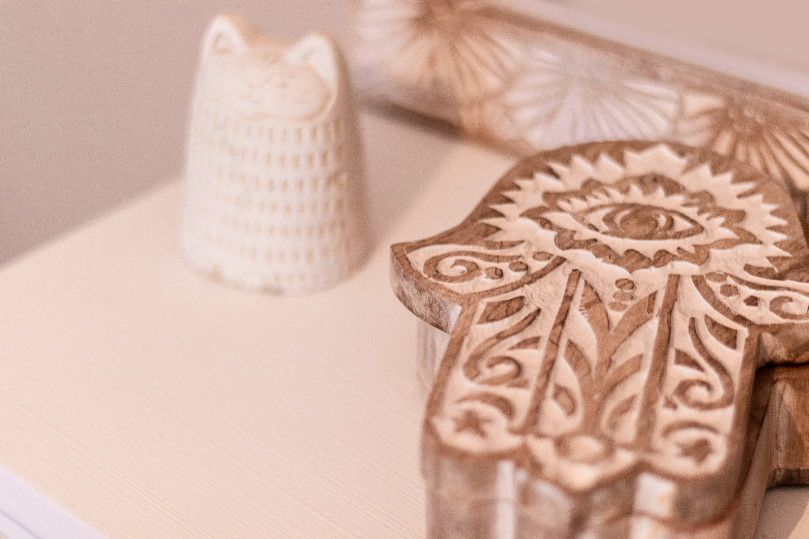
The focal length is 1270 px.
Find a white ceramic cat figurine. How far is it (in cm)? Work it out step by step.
Pixel: (273, 162)
Endpoints: (253, 27), (282, 291)
Size in the image = sqrt((282 - 253)^2 + (291 - 27)^2) = 266 px
Actual size: about 8.0 cm
Depth = focal length * actual size / size in the image = 1270 * 8.0 / 266 = 38.2 cm
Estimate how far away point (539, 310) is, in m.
0.319
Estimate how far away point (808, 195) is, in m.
0.395
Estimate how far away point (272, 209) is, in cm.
38.0
